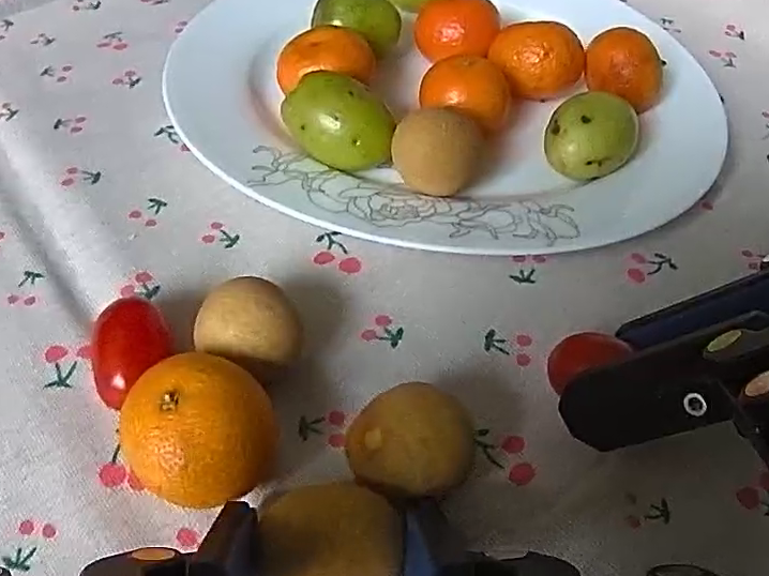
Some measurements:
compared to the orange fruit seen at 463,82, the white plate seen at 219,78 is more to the left in this shot.
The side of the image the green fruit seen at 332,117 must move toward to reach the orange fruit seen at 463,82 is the right.
